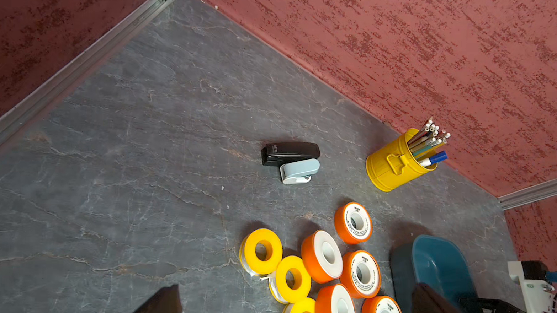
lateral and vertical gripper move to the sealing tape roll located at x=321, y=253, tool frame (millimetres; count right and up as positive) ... [+42, -192]
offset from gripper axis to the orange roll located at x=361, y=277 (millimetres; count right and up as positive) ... [+122, -281]
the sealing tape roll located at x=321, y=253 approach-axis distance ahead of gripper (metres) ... 0.201
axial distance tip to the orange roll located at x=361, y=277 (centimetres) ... 23.3
